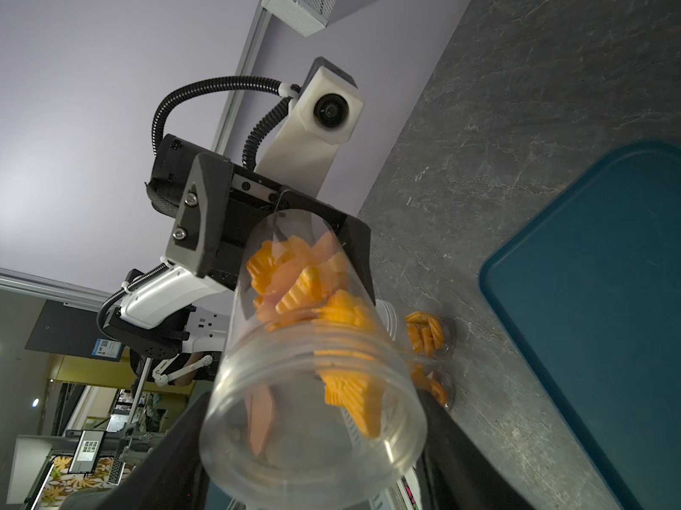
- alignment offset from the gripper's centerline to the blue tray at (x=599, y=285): 28.9 cm to the right, then 7.3 cm down
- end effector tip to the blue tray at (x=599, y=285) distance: 34.9 cm
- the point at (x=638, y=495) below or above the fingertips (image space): below
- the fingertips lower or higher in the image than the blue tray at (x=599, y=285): lower
